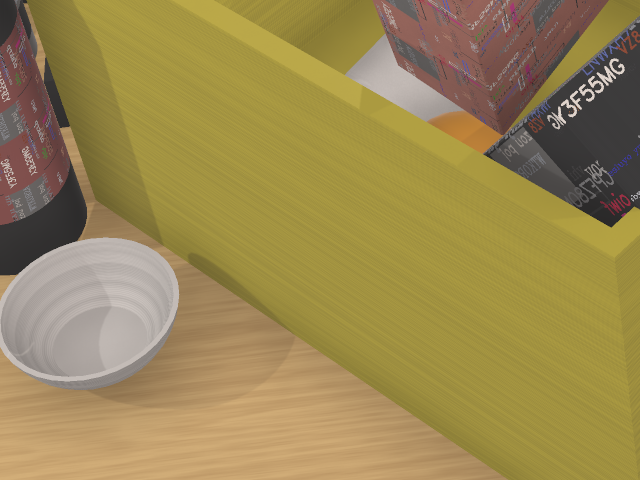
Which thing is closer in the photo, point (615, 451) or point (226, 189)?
point (615, 451)

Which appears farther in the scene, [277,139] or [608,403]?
[277,139]

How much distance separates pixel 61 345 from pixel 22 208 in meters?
0.077

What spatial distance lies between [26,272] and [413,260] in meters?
0.265

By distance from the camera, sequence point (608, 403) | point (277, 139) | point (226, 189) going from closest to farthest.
point (608, 403) → point (277, 139) → point (226, 189)

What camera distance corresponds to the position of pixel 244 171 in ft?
3.600

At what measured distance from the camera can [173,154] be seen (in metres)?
1.149

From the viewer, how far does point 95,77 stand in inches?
45.73

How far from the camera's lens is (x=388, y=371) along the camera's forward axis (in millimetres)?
1121

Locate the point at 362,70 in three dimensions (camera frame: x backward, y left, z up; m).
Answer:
(-1.209, -0.023, 0.090)

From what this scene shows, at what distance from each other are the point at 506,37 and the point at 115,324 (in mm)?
317

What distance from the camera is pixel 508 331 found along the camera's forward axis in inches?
39.19

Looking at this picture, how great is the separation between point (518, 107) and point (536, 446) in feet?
0.518

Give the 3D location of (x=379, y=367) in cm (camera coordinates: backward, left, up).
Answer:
(-112.6, -3.0, -6.3)

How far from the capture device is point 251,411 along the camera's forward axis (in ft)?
3.777

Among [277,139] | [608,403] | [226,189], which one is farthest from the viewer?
[226,189]

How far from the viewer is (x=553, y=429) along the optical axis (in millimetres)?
1024

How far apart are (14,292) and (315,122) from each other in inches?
10.13

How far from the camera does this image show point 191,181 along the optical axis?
115.4 cm

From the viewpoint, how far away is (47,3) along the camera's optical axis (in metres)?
1.147

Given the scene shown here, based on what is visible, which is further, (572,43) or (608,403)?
(572,43)

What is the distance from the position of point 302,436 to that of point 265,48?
0.740ft

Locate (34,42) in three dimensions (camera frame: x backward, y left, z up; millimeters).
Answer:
(-1364, 172, 119)
